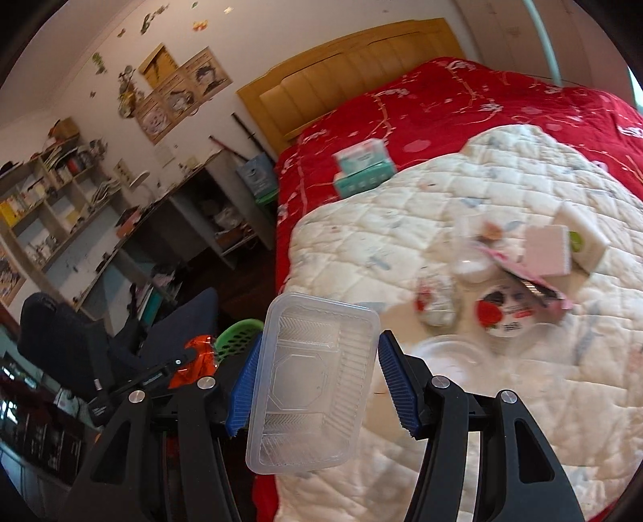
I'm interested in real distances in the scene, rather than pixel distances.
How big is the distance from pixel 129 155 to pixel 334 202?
208.3 cm

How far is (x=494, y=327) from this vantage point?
20.4 centimetres

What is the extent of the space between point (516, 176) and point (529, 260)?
0.848 feet

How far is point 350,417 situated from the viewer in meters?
0.117

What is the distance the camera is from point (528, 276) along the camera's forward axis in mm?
181

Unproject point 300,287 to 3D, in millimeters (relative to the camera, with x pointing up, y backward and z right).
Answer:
(-24, -410, -33)

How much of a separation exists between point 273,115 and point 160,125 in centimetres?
96.7

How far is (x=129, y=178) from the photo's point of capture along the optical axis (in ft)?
5.244

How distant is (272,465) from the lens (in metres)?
0.095

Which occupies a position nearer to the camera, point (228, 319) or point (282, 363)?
point (282, 363)

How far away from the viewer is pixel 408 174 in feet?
1.668

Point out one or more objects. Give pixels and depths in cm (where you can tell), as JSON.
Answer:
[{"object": "clear plastic food container", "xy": [309, 381]}, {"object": "pink packet", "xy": [530, 276], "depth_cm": 17.9}, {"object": "tissue box", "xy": [360, 166], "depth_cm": 55.5}, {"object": "basket", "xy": [237, 337], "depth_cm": 58.2}, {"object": "white quilt", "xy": [395, 472], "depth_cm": 16.2}, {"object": "crumpled wrapper", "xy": [436, 301], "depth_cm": 23.6}]

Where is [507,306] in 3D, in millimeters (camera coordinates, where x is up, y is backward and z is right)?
(-36, -209, 202)

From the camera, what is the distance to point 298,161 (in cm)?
113.6

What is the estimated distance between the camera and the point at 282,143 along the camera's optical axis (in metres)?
1.582

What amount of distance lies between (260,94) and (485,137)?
1516 mm

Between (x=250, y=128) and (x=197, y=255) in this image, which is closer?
(x=250, y=128)

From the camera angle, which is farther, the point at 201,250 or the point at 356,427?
the point at 201,250
